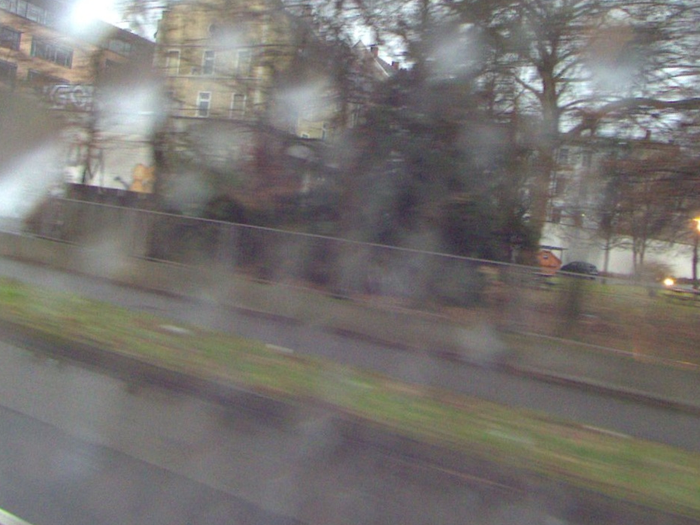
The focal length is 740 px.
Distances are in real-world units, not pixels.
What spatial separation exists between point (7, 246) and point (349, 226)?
764 centimetres

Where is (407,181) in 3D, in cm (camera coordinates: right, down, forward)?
(139, -188, 1796)

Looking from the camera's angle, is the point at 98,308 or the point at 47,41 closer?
the point at 98,308

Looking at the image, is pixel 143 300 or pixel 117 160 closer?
pixel 143 300

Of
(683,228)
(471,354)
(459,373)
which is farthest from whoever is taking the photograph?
(683,228)

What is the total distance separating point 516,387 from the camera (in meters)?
8.37

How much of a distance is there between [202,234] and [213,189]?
45.1 inches

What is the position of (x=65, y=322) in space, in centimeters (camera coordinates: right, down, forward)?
(-329, 67, 845)

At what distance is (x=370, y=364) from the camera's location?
8528 mm

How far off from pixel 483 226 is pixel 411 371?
34.2 ft

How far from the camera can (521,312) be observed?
30.5 feet

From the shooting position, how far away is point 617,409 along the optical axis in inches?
308

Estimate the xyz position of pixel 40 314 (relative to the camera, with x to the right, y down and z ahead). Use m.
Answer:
(-3.73, 0.60, 8.80)

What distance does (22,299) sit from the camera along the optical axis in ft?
31.3

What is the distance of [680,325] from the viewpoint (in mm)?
22369

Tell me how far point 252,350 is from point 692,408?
4.80 meters

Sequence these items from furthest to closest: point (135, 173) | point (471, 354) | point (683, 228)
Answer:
point (135, 173), point (683, 228), point (471, 354)

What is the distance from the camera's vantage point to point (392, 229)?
58.0 feet

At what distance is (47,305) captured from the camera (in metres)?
9.47

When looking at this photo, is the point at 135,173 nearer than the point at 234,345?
No

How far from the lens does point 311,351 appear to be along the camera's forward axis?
892cm

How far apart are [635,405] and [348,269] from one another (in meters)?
5.34

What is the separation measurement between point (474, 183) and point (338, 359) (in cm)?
1153
